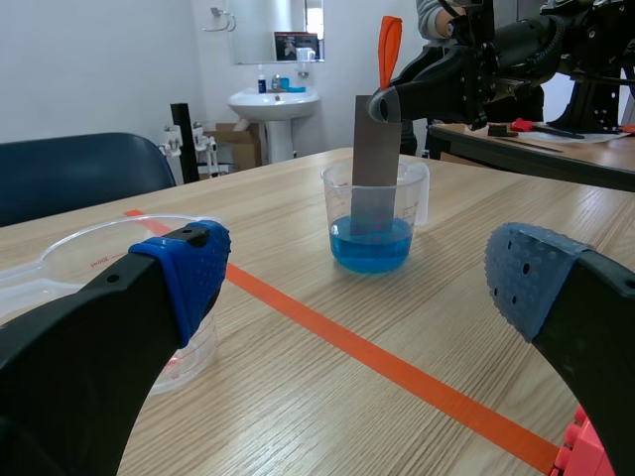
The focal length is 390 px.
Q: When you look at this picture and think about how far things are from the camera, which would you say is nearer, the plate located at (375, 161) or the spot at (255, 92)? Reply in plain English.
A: Closer: the plate located at (375, 161)
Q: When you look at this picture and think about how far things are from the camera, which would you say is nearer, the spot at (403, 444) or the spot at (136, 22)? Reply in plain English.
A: Closer: the spot at (403, 444)
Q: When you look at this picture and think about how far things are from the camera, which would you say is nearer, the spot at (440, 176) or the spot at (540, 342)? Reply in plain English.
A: Closer: the spot at (540, 342)
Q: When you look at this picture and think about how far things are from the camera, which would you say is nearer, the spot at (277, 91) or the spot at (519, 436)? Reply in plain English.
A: Closer: the spot at (519, 436)
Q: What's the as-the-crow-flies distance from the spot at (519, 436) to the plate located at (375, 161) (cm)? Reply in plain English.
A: About 24.7 centimetres.
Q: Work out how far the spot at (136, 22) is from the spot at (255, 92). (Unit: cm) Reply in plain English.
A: That's roughly 71.5 centimetres.
